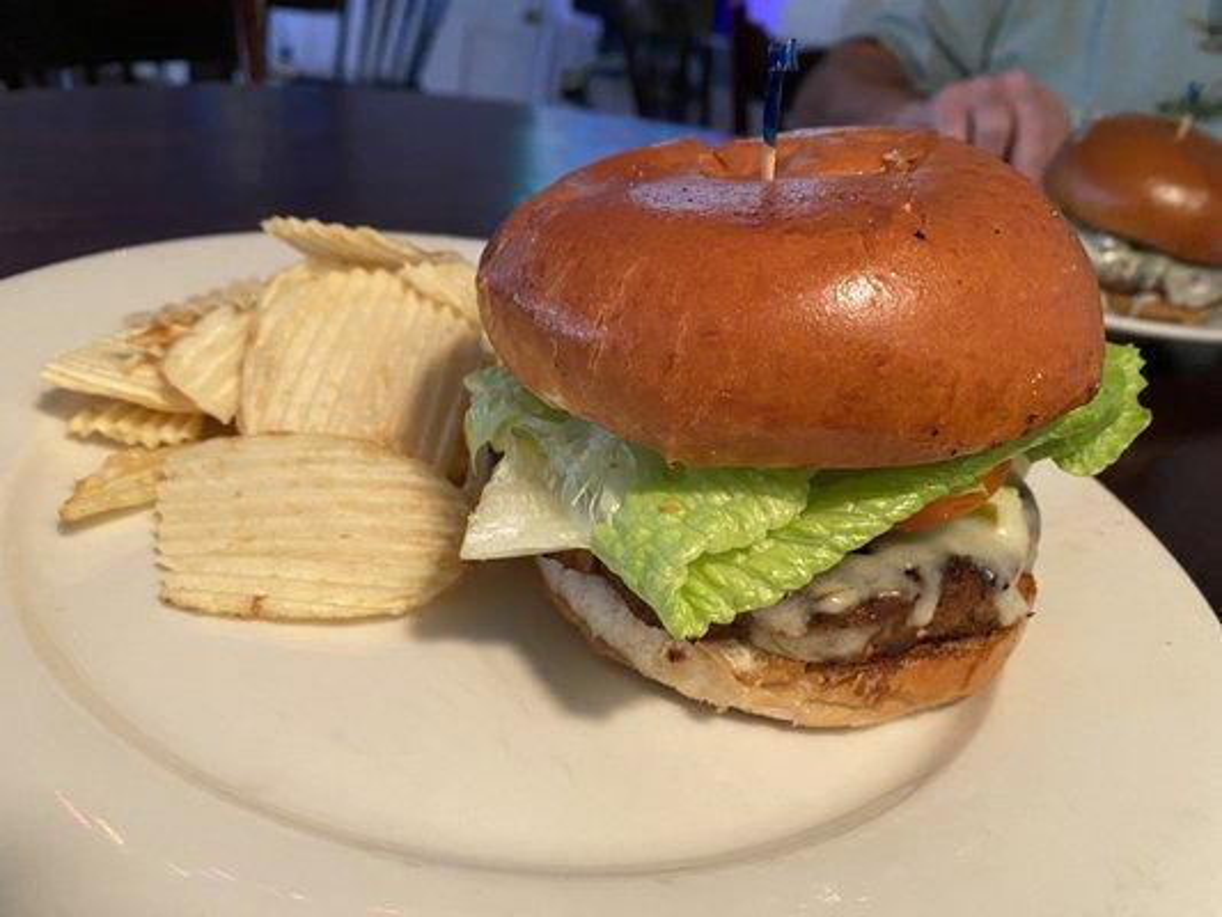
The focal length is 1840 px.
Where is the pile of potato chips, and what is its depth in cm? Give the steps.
Location: (292, 429)
Edge pixels: (63, 521), (475, 324)
Apparent span = √((475 − 63)² + (521 − 324)²) = 457 px
Actual span ≈ 9.8 cm
Distance from the camera = focal length × actual span ÷ apparent span = 1840 × 9.8 ÷ 457 = 39.5 cm
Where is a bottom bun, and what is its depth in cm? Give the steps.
Location: (778, 672)
Edge pixels: (558, 608), (984, 686)
Apparent span = √((984 − 558)² + (686 − 608)²) = 433 px
Actual span ≈ 8.0 cm
Distance from the camera = focal length × actual span ÷ apparent span = 1840 × 8.0 ÷ 433 = 34.0 cm
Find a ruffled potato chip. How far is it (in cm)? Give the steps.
Location: (303, 528)
Edge pixels: (157, 523), (461, 535)
Apparent span = √((461 − 157)² + (535 − 523)²) = 304 px
Actual span ≈ 6.1 cm
Distance from the camera = focal length × actual span ÷ apparent span = 1840 × 6.1 ÷ 304 = 36.9 cm
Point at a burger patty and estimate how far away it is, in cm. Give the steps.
Location: (867, 615)
Edge pixels: (551, 555), (1028, 601)
Apparent span = √((1028 − 551)² + (601 − 555)²) = 479 px
Actual span ≈ 8.9 cm
Distance from the camera = focal length × actual span ÷ apparent span = 1840 × 8.9 ÷ 479 = 34.2 cm
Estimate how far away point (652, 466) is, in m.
0.33
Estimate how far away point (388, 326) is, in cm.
42.1
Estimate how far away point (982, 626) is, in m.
0.35
